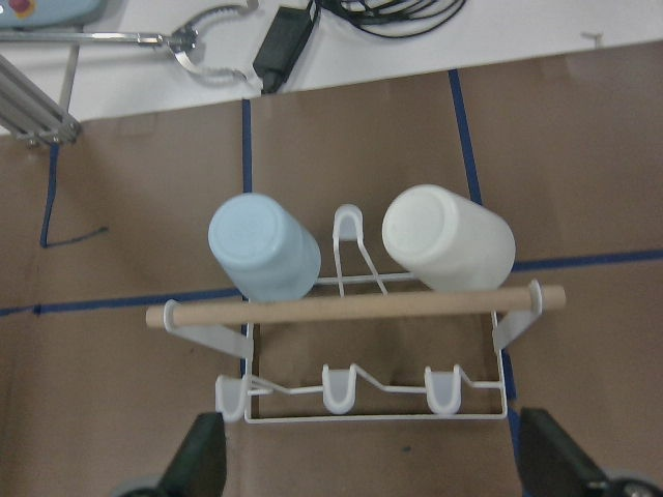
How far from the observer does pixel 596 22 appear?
61.0 centimetres

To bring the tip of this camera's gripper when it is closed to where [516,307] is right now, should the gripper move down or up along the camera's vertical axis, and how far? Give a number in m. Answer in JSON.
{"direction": "up", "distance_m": 0.025}

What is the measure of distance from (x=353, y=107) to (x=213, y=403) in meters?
0.342

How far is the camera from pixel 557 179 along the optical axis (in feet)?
1.545

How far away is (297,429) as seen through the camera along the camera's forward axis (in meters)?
0.436

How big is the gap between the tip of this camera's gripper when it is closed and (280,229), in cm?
18.6

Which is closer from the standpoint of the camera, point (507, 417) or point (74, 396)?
point (507, 417)

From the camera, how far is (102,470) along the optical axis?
0.452 metres

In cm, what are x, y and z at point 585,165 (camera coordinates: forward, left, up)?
(47.1, -24.7, 8.2)

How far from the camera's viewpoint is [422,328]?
44.4cm

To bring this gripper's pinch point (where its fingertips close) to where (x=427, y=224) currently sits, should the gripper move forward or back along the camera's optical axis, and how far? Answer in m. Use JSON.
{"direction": "forward", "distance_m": 0.155}

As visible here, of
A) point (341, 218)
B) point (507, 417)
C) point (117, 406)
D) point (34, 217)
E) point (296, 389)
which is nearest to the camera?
point (341, 218)

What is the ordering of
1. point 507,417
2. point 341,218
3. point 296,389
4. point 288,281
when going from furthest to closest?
point 296,389 > point 507,417 > point 288,281 > point 341,218

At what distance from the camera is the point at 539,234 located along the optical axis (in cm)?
45.7

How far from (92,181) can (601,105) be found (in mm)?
561

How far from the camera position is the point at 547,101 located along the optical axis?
500mm

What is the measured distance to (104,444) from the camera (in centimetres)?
46.0

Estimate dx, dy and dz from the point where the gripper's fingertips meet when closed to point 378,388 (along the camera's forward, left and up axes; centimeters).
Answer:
(27.4, -2.9, -6.9)

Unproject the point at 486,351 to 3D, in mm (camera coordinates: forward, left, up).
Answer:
(429, -136, -92)

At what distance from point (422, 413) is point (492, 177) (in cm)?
23.9

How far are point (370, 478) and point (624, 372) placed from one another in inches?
9.22

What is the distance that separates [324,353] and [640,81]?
0.422 m

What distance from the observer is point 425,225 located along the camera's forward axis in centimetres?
31.5

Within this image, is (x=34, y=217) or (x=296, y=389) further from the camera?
(x=34, y=217)

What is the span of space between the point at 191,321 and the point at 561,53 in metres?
0.470

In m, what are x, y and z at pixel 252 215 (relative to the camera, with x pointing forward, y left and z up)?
(0.328, 0.056, 0.022)
